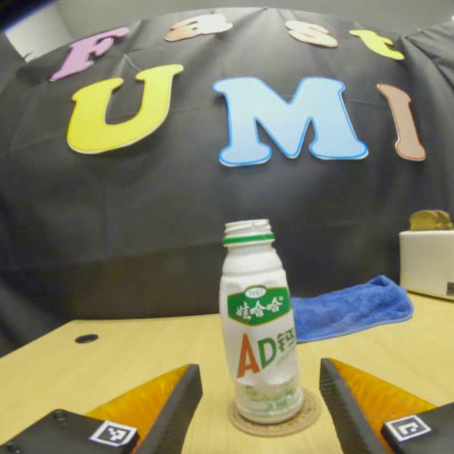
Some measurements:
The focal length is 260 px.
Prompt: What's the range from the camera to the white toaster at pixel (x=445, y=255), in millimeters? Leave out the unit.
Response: 460

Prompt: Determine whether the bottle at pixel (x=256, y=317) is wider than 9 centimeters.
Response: no

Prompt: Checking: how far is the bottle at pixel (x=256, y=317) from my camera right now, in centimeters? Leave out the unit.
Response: 18.5

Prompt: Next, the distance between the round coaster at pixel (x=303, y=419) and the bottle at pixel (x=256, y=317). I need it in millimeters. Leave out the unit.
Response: 146

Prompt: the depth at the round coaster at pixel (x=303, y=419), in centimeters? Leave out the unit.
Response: 21.0

